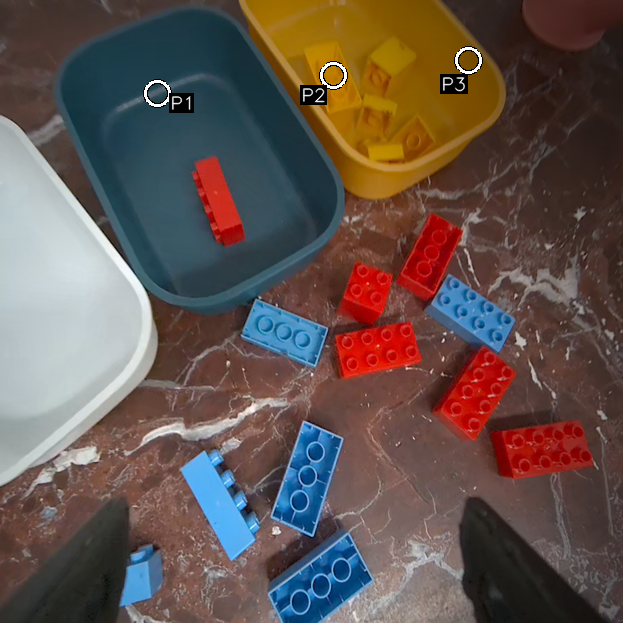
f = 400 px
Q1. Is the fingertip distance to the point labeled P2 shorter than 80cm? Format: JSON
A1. {"answer": true}

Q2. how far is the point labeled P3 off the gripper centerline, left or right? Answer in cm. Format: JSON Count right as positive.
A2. {"right_cm": 16.3}

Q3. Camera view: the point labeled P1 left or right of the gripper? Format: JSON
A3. {"answer": "left"}

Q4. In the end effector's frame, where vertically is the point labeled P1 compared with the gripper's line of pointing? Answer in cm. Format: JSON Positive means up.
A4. {"up_cm": 7.6}

